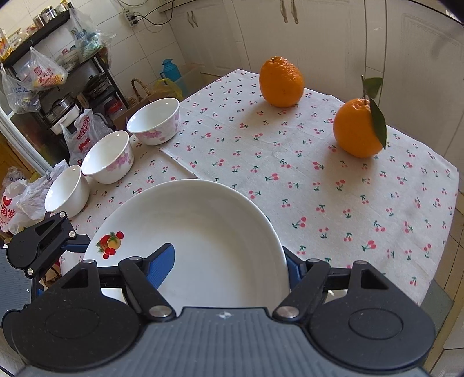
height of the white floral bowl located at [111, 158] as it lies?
0.054 meters
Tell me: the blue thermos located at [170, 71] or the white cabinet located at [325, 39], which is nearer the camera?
the white cabinet
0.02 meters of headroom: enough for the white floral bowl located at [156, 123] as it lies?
nope
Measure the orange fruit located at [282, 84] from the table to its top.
0.087 meters
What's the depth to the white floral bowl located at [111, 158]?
0.384 meters
